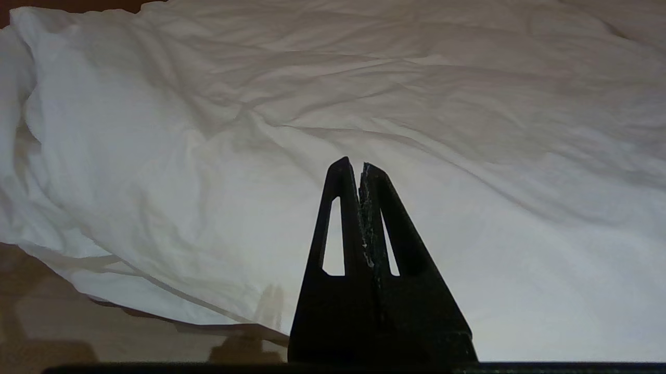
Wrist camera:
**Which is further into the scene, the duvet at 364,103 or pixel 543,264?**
the duvet at 364,103

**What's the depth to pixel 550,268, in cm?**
about 40.2 cm

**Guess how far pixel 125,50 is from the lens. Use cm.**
about 48.5 cm

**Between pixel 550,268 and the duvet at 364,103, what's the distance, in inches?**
about 13.2 in

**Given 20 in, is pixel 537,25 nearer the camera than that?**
no

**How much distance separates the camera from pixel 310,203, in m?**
about 0.403 m

